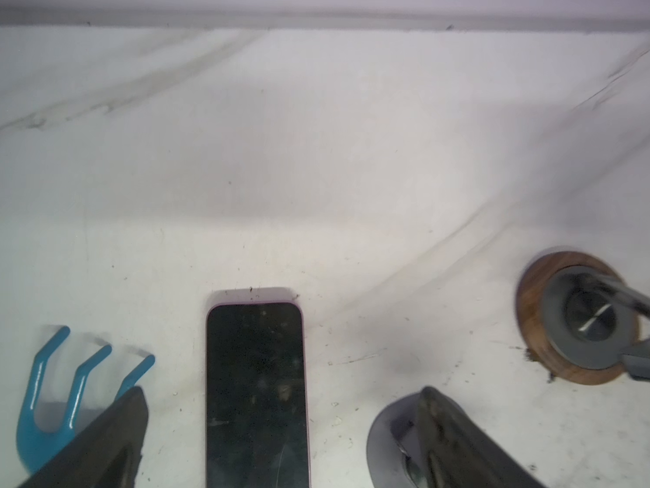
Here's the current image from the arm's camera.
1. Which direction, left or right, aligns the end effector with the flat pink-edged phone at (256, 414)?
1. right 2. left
2. left
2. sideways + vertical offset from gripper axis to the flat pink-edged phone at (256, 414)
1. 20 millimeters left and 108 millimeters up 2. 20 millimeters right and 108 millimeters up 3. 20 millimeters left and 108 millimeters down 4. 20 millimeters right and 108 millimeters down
3. 20 millimeters left and 108 millimeters down
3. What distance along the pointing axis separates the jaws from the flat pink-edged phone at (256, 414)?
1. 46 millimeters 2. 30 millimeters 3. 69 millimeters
3. 69 millimeters
